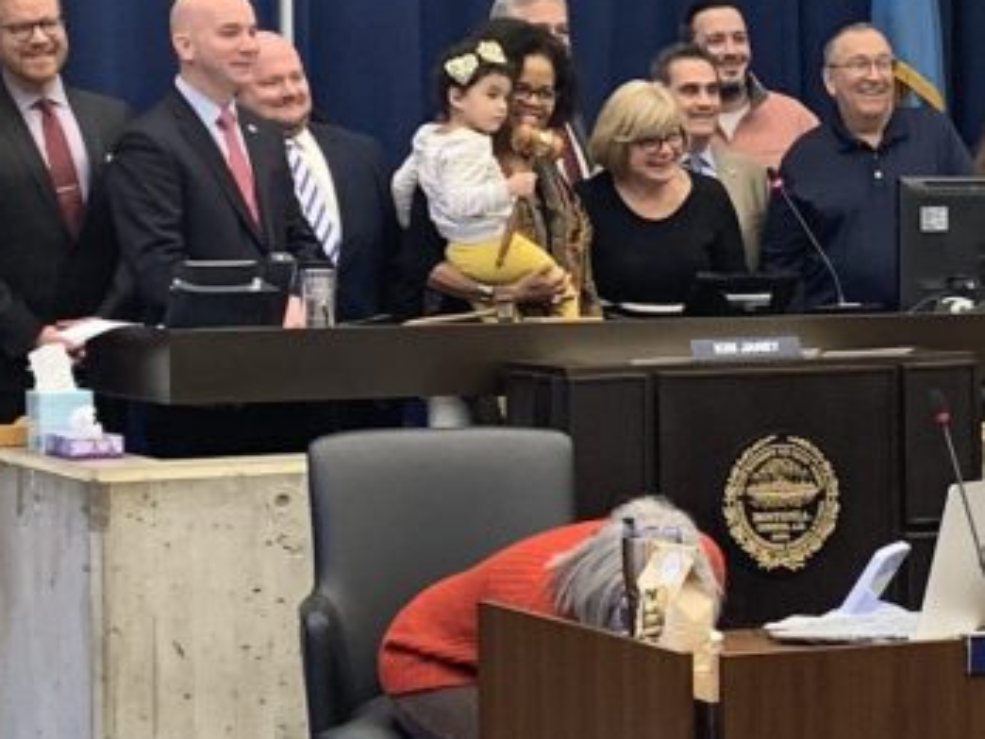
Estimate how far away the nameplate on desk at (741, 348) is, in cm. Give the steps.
Endpoints: (691, 350), (804, 347)
Real span ≈ 20.9 cm
Apparent span = sqrt((804 - 691)^2 + (350 - 347)^2) = 113 px
Focal length ≈ 3620 px
Depth = focal length * real span / apparent span = 3620 * 20.9 / 113 = 669.5 cm
